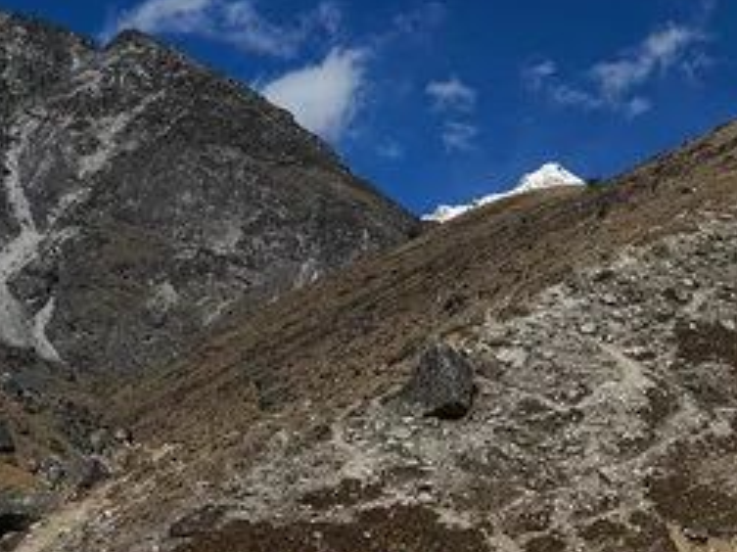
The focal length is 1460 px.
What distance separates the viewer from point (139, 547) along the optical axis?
71195 millimetres

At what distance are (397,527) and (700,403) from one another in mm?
19256

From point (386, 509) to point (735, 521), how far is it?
16.6m

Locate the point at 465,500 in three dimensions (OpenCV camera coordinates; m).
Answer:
(4.63, 10.82, 69.44)

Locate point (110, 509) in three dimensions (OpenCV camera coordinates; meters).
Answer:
(-13.94, 12.79, 80.60)

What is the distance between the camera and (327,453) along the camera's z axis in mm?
74572

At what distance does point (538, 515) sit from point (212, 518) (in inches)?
626

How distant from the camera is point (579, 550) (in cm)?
6461

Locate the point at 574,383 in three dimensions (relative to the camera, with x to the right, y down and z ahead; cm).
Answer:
(1112, 581, 7815)

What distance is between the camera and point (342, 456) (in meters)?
74.0

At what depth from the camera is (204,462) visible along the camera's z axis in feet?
266

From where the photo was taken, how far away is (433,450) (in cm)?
7316

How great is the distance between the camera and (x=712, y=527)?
66.2 metres

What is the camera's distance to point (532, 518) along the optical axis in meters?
67.8

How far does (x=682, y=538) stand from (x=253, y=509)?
20851 mm

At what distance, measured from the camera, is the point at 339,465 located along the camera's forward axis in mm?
73249
